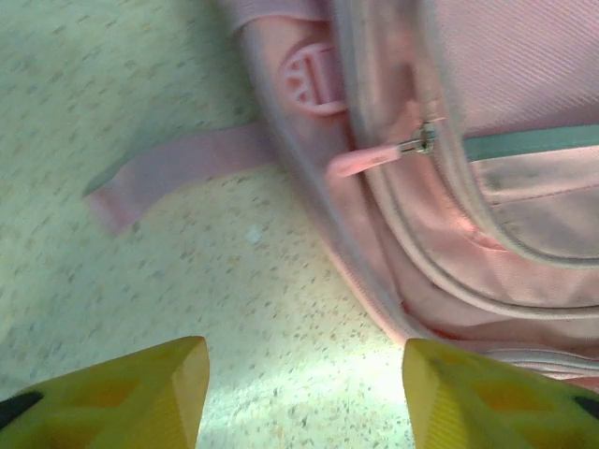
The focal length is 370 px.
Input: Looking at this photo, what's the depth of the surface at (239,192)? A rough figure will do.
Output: I'd estimate 8 inches.
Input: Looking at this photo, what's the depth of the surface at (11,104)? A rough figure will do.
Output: I'd estimate 7 inches.
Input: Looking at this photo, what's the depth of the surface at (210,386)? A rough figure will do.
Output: I'd estimate 8 inches.
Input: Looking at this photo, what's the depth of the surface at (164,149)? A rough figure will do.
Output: I'd estimate 8 inches.
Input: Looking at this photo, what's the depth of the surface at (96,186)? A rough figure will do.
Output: I'd estimate 7 inches.
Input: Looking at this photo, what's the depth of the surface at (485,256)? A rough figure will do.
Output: I'd estimate 7 inches.
